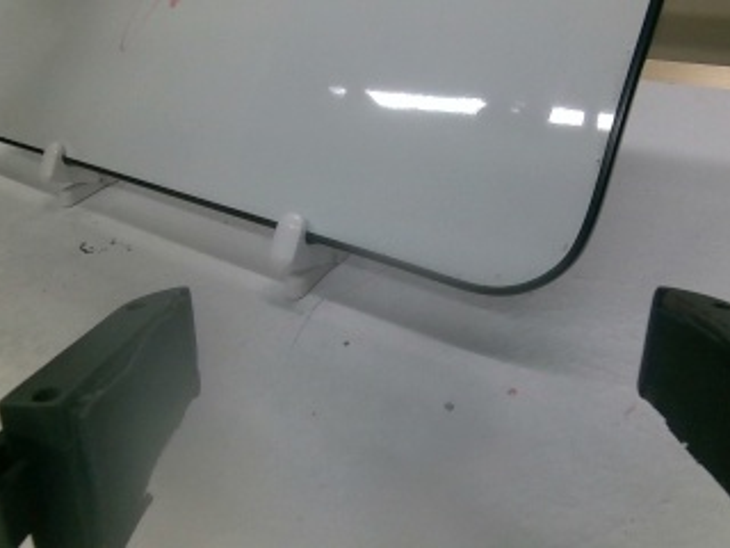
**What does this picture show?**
It shows the lower corner of a glossy white board with a dark edge, held by white clips against a pale surface, with two dark gripper fingers in front.

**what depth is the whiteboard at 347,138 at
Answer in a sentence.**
It's 0.188 m away.

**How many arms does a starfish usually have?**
Most starfish have five arms.

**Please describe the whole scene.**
A shiny whiteboard with a thin dark edge and a rounded corner fills the upper part of the view, with white clips along its lower edge. The pale surface around it has a few dark and reddish marks. Two dark gripper fingers reach in from the left and right sides.

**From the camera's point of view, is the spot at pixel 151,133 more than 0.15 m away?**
Yes.

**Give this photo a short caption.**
Gripper facing a glossy board

